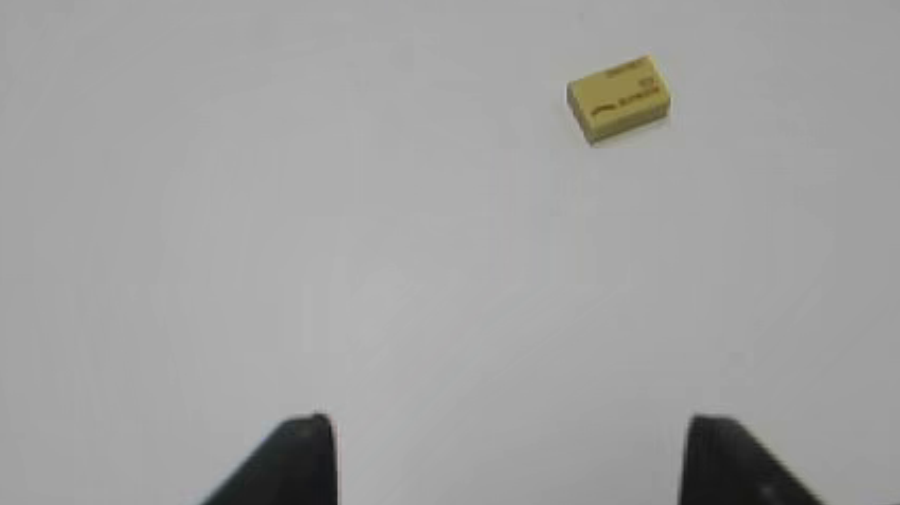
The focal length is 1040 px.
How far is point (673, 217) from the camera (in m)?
0.36
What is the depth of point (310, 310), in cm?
34.6
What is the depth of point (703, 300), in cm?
34.9
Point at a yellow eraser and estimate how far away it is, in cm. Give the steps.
Position in the image: (616, 100)
Edge pixels: (575, 115), (663, 82)
Size in the image = sqrt((663 - 575)**2 + (115 - 82)**2) = 94 px
Real size ~ 3.4 cm
Depth = focal length * real size / size in the image = 1040 * 3.4 / 94 = 37.6 cm
